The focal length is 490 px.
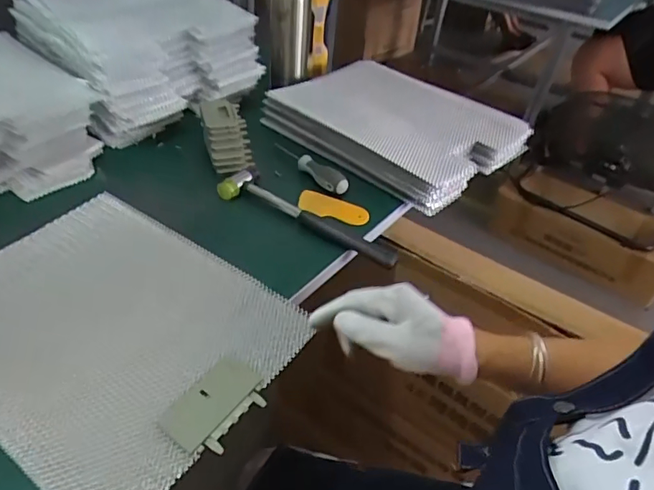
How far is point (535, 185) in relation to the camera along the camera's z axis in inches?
70.17

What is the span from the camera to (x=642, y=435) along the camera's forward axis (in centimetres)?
24.8

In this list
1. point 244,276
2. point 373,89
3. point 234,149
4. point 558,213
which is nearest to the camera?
point 244,276

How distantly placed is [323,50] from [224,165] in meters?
0.386

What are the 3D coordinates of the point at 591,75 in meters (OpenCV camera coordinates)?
(0.920, -0.590, 1.718)

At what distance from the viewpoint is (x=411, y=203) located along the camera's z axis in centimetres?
65.6

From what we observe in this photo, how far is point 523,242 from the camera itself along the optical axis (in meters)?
1.688

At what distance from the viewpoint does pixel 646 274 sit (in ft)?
5.038

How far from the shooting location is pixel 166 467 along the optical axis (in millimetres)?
371

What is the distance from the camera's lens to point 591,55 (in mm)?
1741

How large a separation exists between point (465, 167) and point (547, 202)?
1167mm

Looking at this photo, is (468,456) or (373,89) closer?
(468,456)

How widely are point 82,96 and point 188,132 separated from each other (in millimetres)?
168

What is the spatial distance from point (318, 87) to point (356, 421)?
0.599 metres

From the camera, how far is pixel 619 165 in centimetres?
143.2

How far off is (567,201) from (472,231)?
33.1cm

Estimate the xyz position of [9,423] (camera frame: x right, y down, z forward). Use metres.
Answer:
(-0.246, 0.139, 0.379)

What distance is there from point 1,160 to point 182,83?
27.7 centimetres

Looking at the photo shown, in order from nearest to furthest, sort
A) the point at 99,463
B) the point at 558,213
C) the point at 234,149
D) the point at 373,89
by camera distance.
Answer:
the point at 99,463 → the point at 234,149 → the point at 373,89 → the point at 558,213

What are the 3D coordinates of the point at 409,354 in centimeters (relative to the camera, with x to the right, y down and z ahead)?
(6.6, 8.8, 39.8)

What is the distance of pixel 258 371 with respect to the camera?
1.445 ft

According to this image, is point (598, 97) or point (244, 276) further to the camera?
point (598, 97)
